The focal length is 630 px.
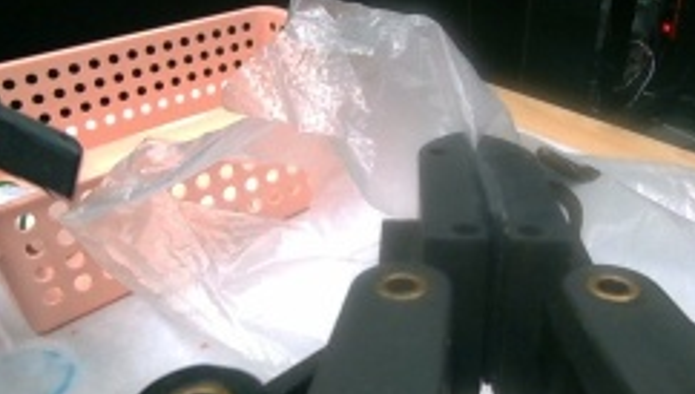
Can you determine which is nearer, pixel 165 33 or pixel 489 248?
pixel 489 248

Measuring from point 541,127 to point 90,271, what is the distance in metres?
0.37

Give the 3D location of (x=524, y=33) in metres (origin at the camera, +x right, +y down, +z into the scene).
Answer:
(0.444, -0.411, 1.510)

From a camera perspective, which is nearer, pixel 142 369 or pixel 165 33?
pixel 142 369

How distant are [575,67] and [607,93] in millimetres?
262

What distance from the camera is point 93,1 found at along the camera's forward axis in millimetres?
1113

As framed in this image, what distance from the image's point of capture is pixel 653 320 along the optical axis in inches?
2.52

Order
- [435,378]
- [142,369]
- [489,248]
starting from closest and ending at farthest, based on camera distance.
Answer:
[435,378], [489,248], [142,369]

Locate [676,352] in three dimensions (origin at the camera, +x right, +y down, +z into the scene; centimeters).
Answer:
(3.2, 1.5, 5.9)

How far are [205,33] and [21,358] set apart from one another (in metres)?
0.31

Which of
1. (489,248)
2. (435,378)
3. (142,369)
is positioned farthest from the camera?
(142,369)

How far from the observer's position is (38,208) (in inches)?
12.25

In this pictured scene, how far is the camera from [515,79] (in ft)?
5.17

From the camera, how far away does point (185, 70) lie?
1.802 ft

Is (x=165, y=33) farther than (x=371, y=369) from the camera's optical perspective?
Yes

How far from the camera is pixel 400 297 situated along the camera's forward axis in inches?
2.82

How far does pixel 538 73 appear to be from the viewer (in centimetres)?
160.7

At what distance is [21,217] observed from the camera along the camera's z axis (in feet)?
1.03

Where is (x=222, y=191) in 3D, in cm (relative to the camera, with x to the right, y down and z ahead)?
(-7.1, -0.4, 37.6)

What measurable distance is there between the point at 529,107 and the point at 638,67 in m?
1.51

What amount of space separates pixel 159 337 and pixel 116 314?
1.33 inches

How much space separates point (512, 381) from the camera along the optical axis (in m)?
0.08

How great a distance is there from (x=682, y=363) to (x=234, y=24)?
551 millimetres
